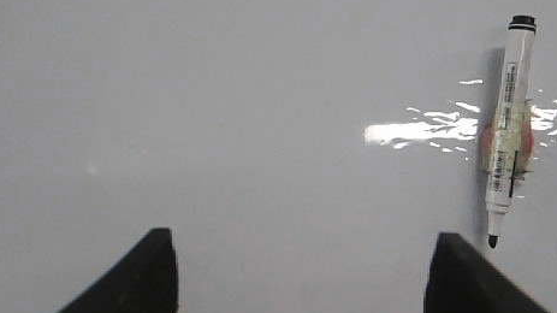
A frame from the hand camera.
How far is it, along the gripper's heading, from the fingertips to the marker at 504,160? Answer in cm. Leave out the unit.
=> 21.6
Distance from the jaw tips to the whiteboard at 232,43 along the approach axis? Answer in cm. Leave out the unit.
=> 27.9
For alignment with the marker at 504,160, what lateral step should the arm take? Answer in cm. Leave out the unit. Count right as positive.
=> +12.1
From the jaws, how far left or right is the whiteboard at 232,43? Answer in cm. Leave out the unit. Positive means right.
=> -4.2
